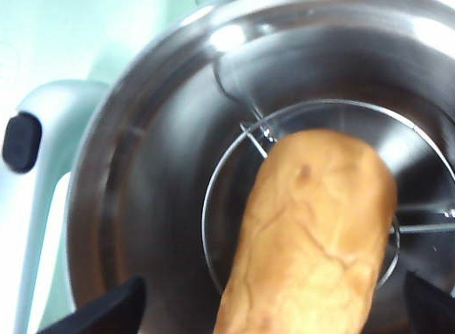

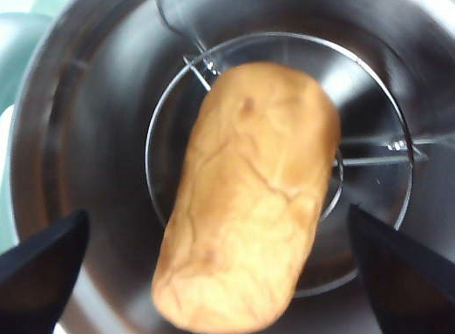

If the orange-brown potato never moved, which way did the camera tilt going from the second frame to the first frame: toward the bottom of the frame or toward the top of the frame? toward the top of the frame
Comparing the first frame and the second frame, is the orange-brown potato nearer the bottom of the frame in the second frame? no
